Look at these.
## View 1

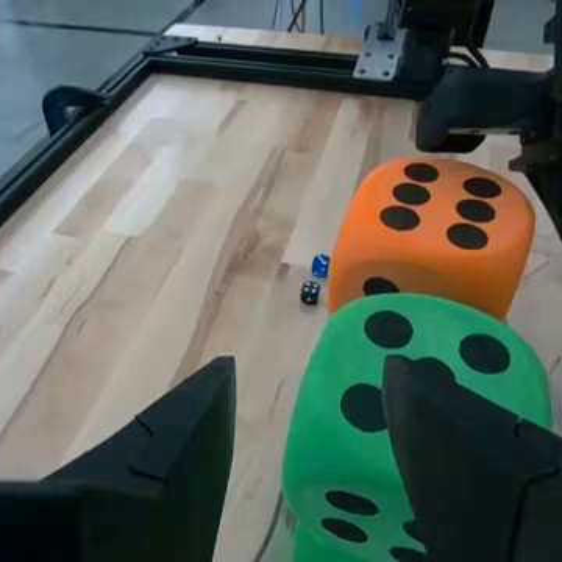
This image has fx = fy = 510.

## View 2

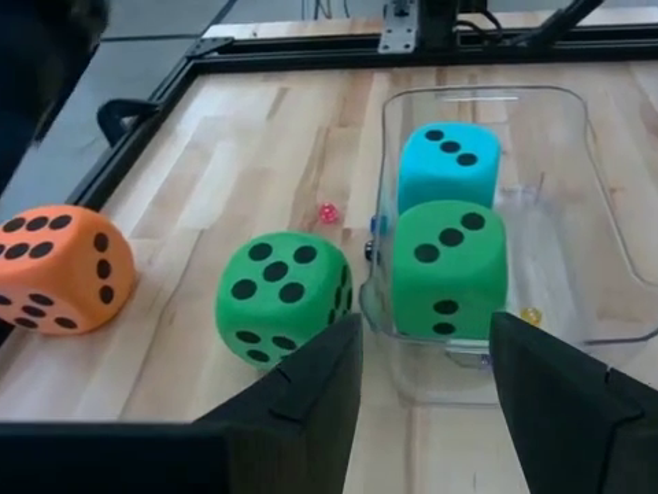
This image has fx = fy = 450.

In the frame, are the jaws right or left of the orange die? Right.
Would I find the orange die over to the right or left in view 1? Right.
